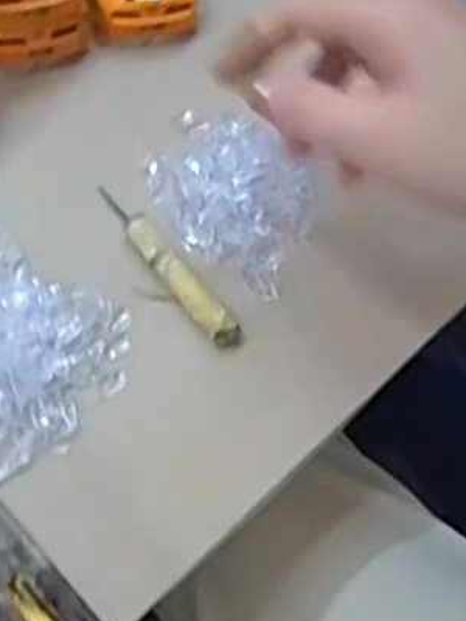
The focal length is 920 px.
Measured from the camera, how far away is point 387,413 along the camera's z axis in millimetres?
953

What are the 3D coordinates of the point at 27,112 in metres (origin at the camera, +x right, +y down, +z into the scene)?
(-0.096, -0.092, 0.419)

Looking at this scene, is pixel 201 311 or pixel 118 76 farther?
pixel 118 76

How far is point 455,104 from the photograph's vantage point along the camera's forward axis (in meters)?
0.297

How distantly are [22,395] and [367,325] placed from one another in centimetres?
14.3

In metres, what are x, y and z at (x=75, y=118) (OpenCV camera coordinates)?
(-0.074, -0.090, 0.421)

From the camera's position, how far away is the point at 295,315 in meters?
0.387

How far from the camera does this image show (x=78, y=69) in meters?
0.434

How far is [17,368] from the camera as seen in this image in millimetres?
352

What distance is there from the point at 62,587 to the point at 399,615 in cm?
17.1

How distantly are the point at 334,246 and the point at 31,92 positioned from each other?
159 mm

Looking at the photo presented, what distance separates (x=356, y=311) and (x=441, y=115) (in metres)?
0.112

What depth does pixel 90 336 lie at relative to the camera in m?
0.366

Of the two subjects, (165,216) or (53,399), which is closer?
(53,399)

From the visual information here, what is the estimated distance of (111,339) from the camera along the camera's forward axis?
37.0cm

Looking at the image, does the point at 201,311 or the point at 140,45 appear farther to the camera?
the point at 140,45

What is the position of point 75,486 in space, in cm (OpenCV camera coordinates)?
(-5.9, 6.6, 34.7)

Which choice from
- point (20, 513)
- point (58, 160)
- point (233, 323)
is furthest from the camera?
point (58, 160)

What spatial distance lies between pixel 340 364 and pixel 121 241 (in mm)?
104

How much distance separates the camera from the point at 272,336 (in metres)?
0.381

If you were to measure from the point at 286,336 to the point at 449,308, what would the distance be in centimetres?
6.9

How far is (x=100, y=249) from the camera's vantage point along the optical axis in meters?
0.388

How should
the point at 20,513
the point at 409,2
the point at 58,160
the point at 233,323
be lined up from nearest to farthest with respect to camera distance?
the point at 409,2 → the point at 20,513 → the point at 233,323 → the point at 58,160
